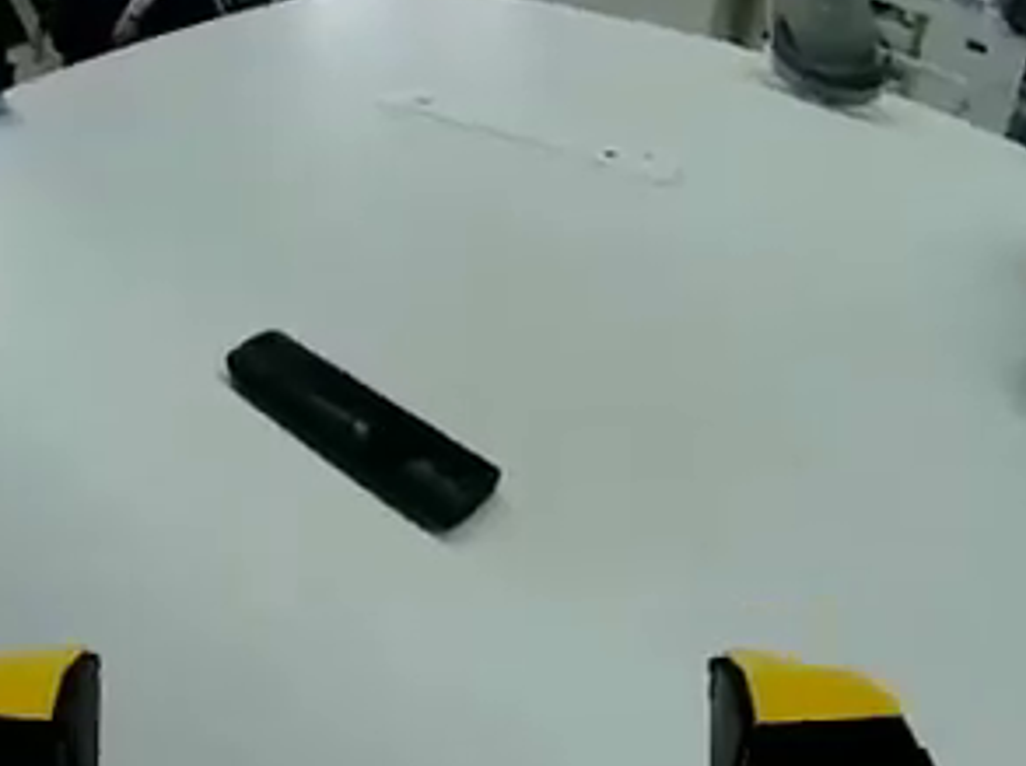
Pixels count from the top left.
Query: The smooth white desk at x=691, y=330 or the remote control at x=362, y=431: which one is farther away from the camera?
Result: I'd go with the smooth white desk.
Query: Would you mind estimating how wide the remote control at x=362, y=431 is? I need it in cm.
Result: About 4.1 cm, judging by the image.
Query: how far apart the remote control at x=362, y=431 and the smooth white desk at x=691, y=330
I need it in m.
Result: My estimate is 0.208 m.
